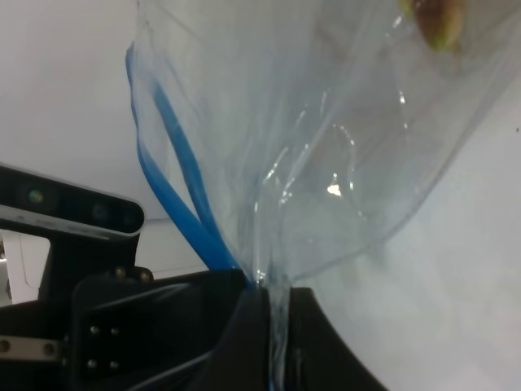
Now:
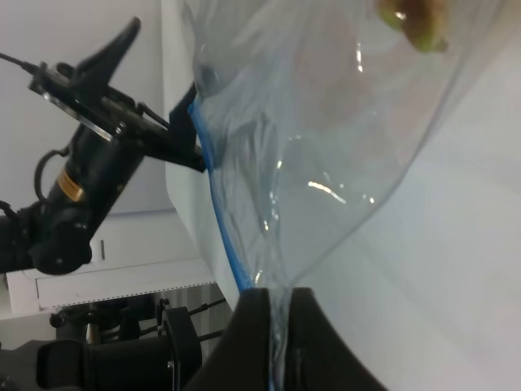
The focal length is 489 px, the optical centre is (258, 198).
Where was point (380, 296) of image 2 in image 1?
[380, 305]
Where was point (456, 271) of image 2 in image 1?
[453, 280]
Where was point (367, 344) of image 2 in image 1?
[367, 352]
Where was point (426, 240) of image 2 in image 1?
[424, 250]
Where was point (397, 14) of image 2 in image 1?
moved
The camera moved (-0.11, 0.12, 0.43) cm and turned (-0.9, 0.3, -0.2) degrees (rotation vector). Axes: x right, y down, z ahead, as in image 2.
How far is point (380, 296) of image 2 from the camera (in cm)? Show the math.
Same point in image 1: (380, 305)
Lens distortion: small
Corrected for the turn = (380, 305) rotated by (0.9, -0.3, 0.2) degrees = (377, 297)
Shift in x = 377 - 380 = -3 px, too small to triangulate
Depth: about 27.0 cm
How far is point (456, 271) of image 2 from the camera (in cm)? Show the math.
Same point in image 1: (453, 280)
Lens distortion: small
Corrected for the turn = (453, 280) rotated by (0.9, -0.3, 0.2) degrees = (449, 273)
Shift in x = 449 - 456 = -7 px, too small to triangulate
Depth: about 21.6 cm
